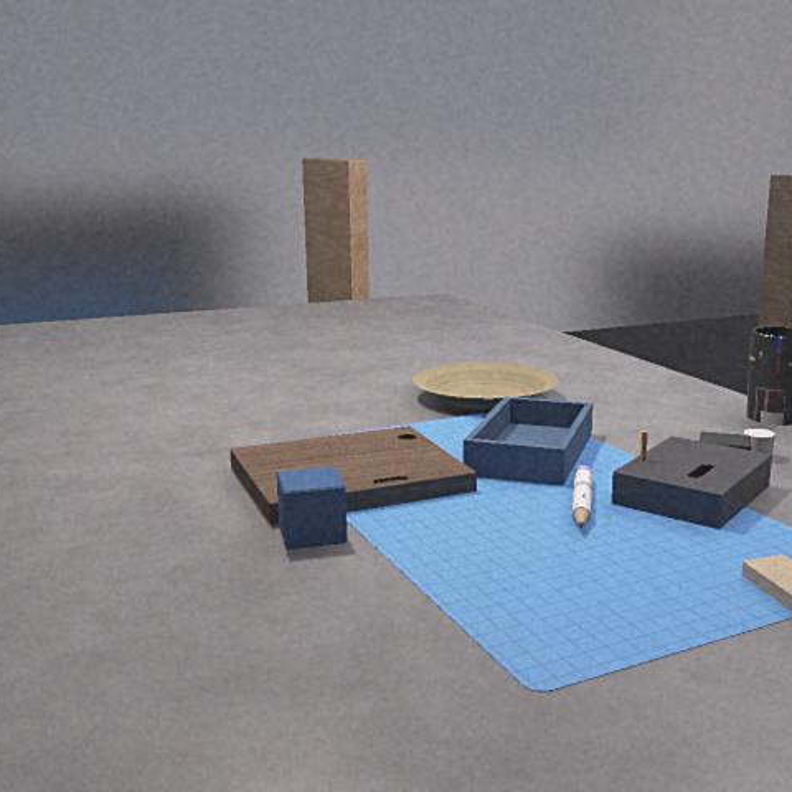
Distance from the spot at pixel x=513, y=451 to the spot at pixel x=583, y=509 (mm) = 102
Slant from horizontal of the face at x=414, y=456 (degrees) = 0
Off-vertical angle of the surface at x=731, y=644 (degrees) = 88
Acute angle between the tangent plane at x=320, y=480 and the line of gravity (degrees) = 88
